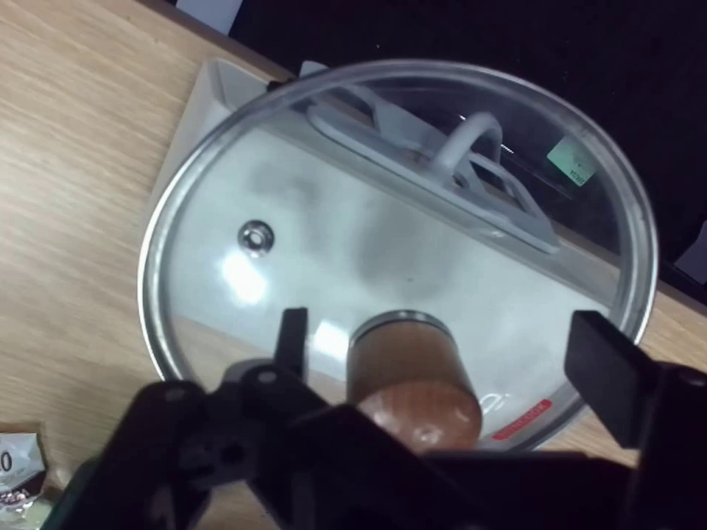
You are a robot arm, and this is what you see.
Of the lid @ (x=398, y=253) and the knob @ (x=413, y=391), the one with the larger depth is the lid.
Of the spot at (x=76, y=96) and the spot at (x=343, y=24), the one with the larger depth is the spot at (x=343, y=24).
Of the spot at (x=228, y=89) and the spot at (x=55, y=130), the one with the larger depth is the spot at (x=55, y=130).
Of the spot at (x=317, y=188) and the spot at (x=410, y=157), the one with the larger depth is the spot at (x=410, y=157).
